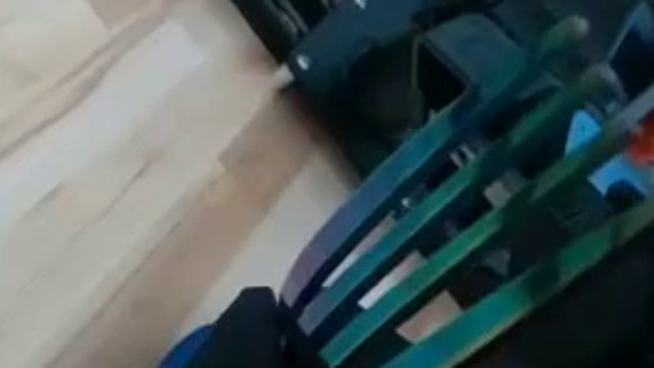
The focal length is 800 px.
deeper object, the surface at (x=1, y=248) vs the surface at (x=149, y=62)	surface at (x=149, y=62)
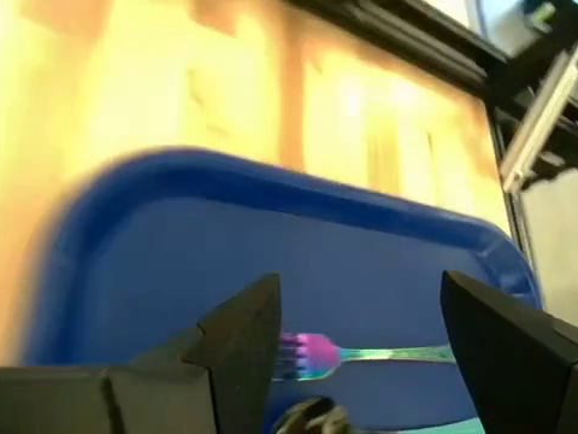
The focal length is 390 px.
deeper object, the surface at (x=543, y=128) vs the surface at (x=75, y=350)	surface at (x=543, y=128)
